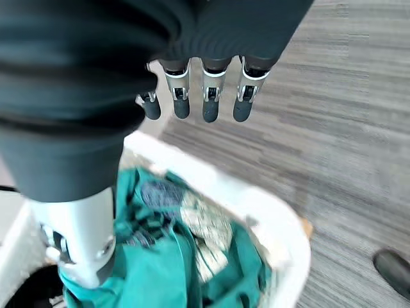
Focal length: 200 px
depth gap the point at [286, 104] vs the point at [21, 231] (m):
0.464
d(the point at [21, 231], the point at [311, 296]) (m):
0.621
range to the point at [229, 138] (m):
0.715
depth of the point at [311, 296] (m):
0.512
